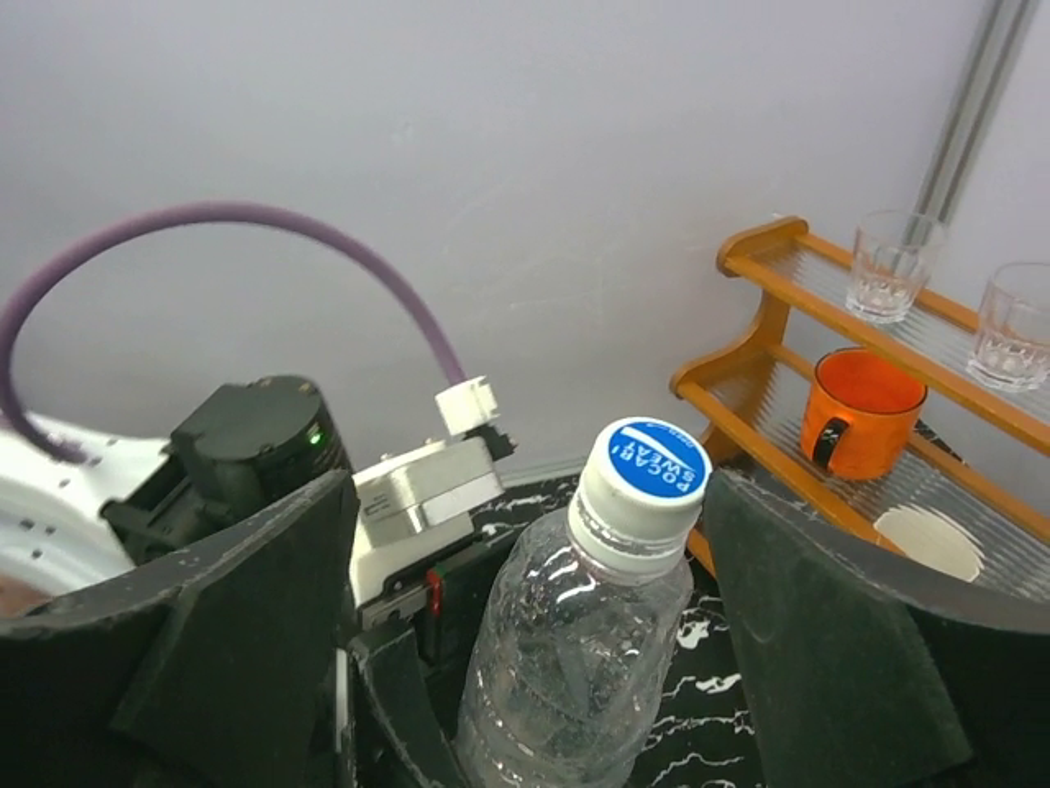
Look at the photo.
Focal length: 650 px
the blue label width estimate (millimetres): 23
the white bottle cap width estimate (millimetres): 29
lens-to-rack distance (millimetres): 729
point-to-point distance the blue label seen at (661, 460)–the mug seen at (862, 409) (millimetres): 427
